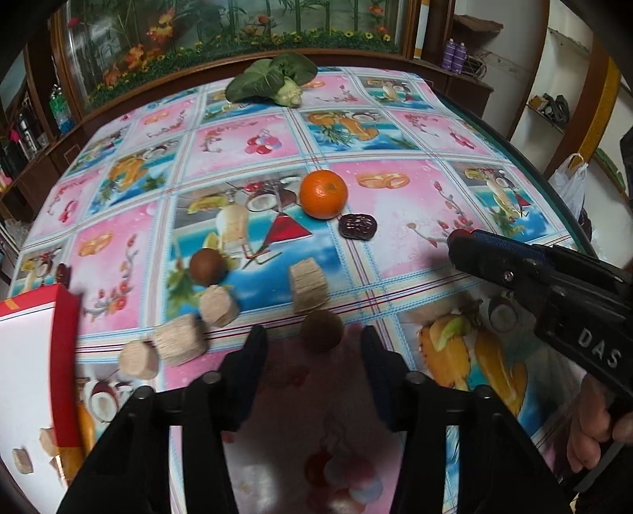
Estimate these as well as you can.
Q: Quick one: how much further out is the orange near column 323, row 194 than the spot at pixel column 379, row 437? Roughly is fine.
A: Depth difference is 5 cm.
Q: Quick one: how much further out is the smooth round brown fruit near column 207, row 266 than the spot at pixel column 340, row 451? Roughly is fine.
A: Depth difference is 3 cm.
Q: Quick one: how much further out is the tabletop near column 395, row 118 than the spot at pixel column 349, row 465? Roughly is fine.
A: Depth difference is 20 cm.
Q: Quick one: how much further out is the spot at pixel column 402, row 114 than the spot at pixel column 110, row 347? Roughly is fine.
A: Depth difference is 19 cm.
Q: Quick one: how much further out is the spot at pixel column 306, row 159 than the spot at pixel column 194, row 284? Roughly is fine.
A: Depth difference is 7 cm.
Q: More than 10 cm between the camera and the leafy green vegetable near column 276, row 79?
A: yes
